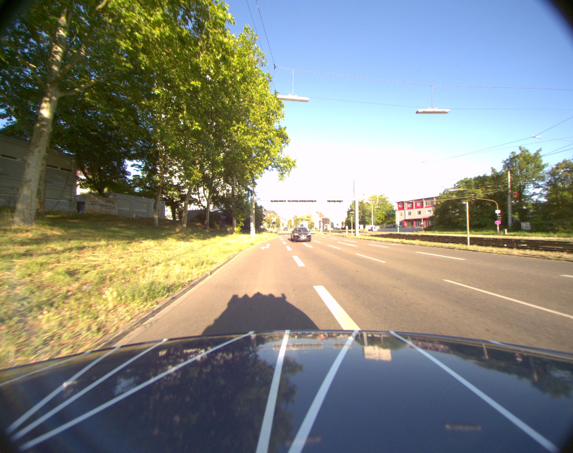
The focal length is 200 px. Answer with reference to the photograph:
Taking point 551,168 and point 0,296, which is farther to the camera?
point 551,168

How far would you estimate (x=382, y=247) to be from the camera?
15.1m

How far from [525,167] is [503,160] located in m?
3.57

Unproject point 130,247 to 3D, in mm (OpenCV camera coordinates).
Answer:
(-8121, 1095, 10591)

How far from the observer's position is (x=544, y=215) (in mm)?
34530

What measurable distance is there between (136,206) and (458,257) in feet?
106

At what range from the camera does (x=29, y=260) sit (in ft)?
20.6

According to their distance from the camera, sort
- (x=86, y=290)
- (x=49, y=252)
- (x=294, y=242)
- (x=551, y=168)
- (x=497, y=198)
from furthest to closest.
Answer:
(x=497, y=198) > (x=551, y=168) > (x=294, y=242) > (x=49, y=252) > (x=86, y=290)

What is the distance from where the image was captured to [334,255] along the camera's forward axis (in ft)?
38.2

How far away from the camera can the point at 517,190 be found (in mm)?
35724

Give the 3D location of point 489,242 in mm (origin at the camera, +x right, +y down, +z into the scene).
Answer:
(18230, 1442, 18081)

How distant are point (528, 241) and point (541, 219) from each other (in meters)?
22.7

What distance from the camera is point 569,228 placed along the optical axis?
2661 cm

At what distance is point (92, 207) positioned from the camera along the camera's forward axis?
2039cm

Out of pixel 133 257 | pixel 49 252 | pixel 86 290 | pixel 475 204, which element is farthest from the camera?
pixel 475 204

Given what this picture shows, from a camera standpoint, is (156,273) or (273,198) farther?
(273,198)

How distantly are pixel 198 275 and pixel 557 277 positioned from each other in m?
11.4

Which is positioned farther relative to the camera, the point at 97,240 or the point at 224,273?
the point at 97,240

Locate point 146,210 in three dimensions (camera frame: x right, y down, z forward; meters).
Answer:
(-18.88, -2.17, 27.48)

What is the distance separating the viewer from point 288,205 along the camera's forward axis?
3130cm

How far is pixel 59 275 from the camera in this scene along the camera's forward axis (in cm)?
544

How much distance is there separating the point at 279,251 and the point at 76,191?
21438mm

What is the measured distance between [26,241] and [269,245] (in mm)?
13878
